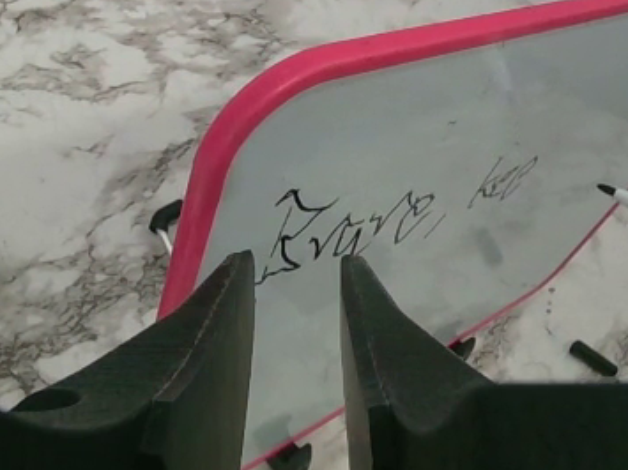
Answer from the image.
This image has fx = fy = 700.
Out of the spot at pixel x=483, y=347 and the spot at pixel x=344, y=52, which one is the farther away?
The spot at pixel x=483, y=347 is more distant.
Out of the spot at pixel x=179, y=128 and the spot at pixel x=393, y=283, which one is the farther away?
The spot at pixel x=179, y=128 is more distant.
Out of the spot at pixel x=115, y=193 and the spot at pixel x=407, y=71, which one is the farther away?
The spot at pixel x=115, y=193 is more distant.
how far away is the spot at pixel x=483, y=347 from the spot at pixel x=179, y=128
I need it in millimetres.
About 260 millimetres.
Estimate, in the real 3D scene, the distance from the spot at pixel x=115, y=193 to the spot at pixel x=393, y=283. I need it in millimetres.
That's roughly 206 millimetres.
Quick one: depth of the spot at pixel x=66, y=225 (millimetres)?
Close to 391 millimetres.
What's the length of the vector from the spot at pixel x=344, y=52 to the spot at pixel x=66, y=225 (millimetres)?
About 291 millimetres.
